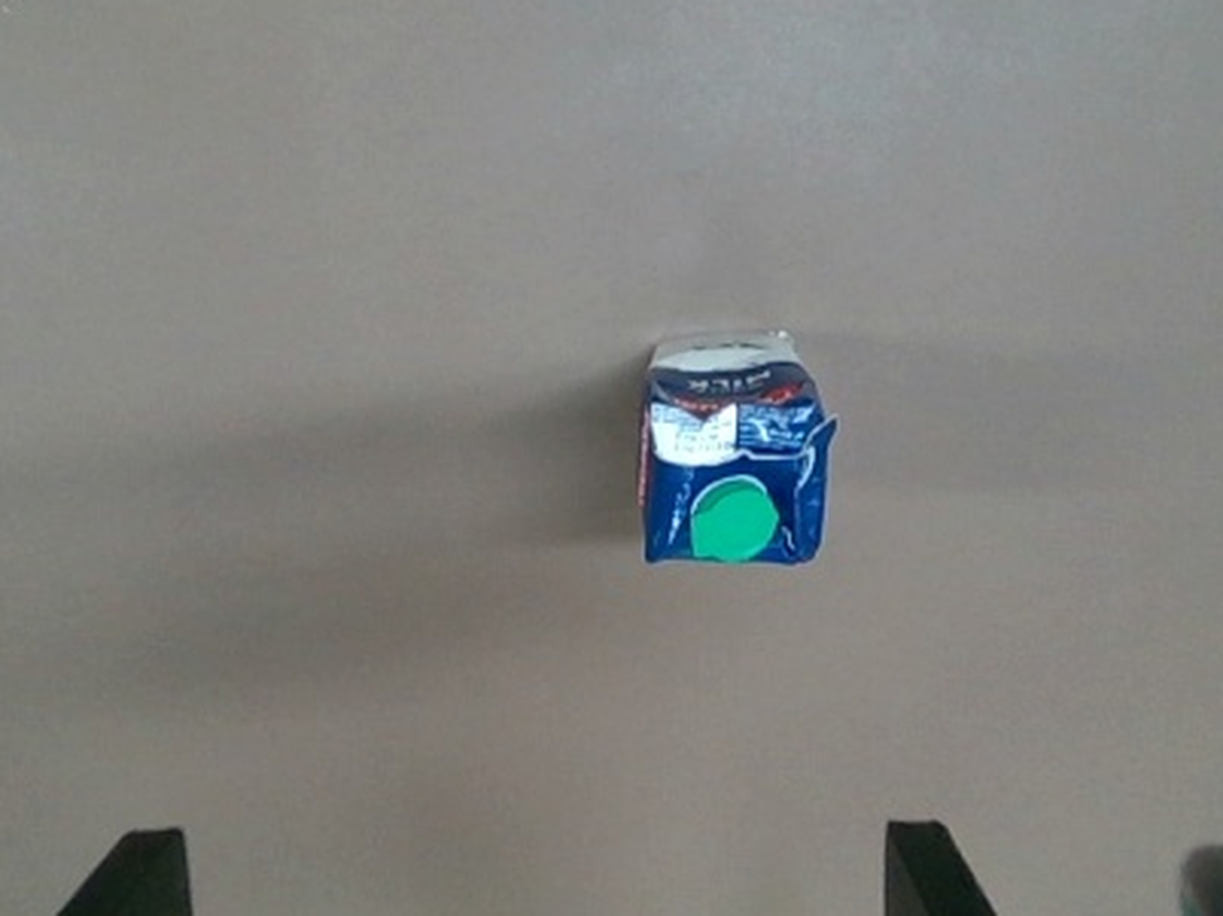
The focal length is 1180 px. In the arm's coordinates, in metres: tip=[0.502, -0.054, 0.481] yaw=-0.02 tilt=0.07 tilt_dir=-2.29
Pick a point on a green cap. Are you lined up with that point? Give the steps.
Green cap: pixel (734, 515)
Going straight down, the gripper lands at: (626, 377)
Error right in the image ~ 0.047 m
Error up in the image ~ -0.026 m
Image right, in the arm's axes = (cos(yaw), sin(yaw)) = (cos(-0.02), sin(-0.02)) = (1.000, -0.020)
Image up, in the arm's axes = (-sin(yaw), cos(yaw)) = (0.020, 1.000)
Move = error right * image right + error up * image up = 0.047 * (1.000, -0.020) + (-0.026) * (0.020, 1.000) = (0.046, -0.027) m
New position = tip + move = (0.502, -0.054) + (0.046, -0.027) = (0.548, -0.081) m
Distance to move = sqrt(0.046**2 + (-0.027)**2) = 0.053 m
Lined up (within 0.02 m)? 0.053 >= 0.02, so no
